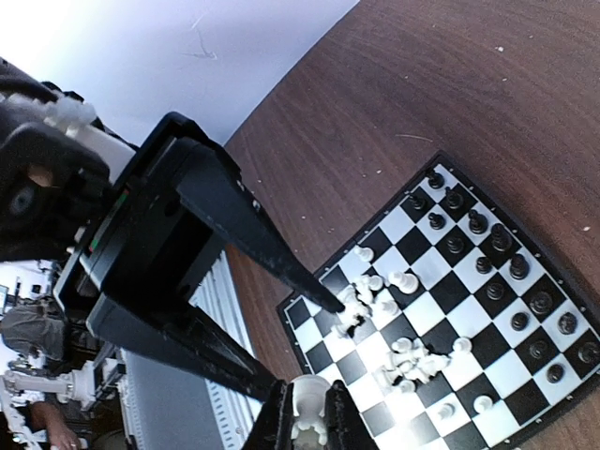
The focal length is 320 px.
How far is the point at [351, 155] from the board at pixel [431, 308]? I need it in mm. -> 239 mm
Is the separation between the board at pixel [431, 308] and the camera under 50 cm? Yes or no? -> Yes
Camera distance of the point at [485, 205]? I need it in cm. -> 27 cm
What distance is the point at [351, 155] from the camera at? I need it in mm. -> 430 mm
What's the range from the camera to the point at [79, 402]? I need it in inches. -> 32 in
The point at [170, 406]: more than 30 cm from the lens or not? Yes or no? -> Yes
